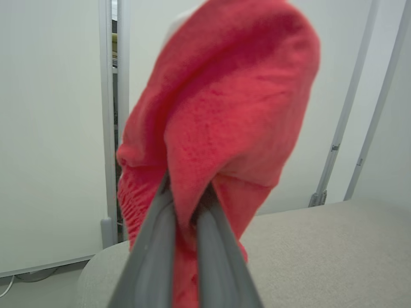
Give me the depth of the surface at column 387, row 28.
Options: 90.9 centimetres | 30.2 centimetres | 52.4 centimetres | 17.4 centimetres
90.9 centimetres
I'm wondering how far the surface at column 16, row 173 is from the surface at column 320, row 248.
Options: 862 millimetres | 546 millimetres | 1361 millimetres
862 millimetres
